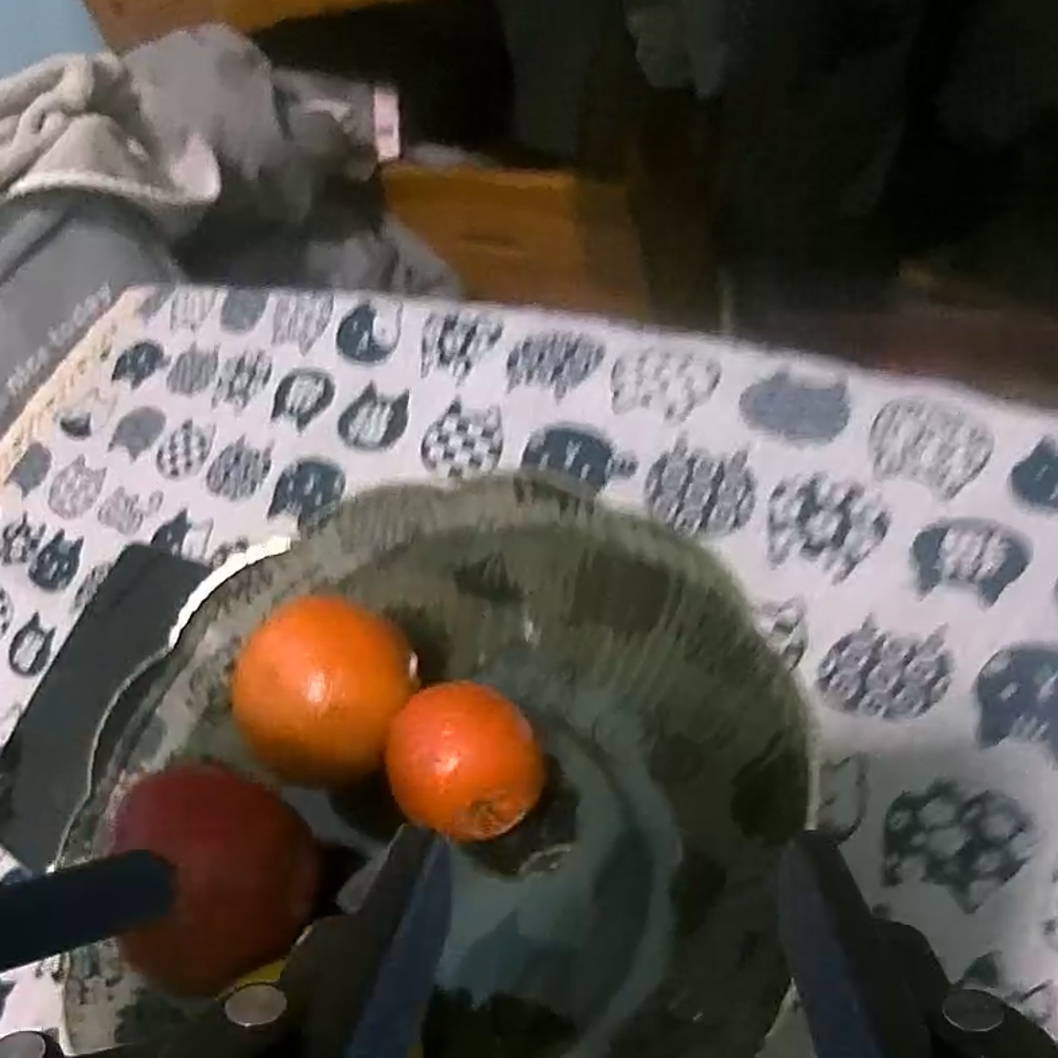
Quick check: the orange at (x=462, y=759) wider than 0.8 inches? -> Yes
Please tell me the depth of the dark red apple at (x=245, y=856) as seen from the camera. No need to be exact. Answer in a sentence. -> The dark red apple at (x=245, y=856) sits 8 inches from the camera.
